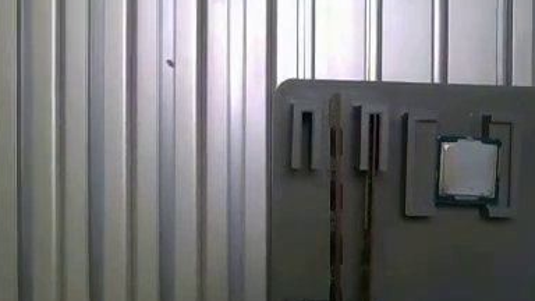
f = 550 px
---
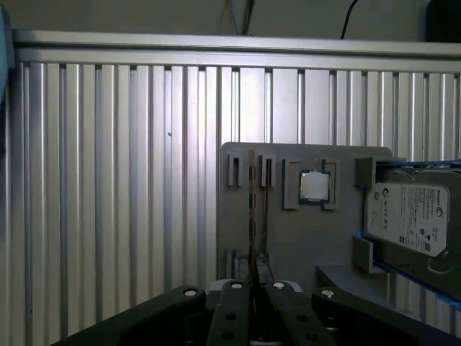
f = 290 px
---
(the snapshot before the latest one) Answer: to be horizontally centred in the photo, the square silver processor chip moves left.
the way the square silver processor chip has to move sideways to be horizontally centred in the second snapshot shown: left.
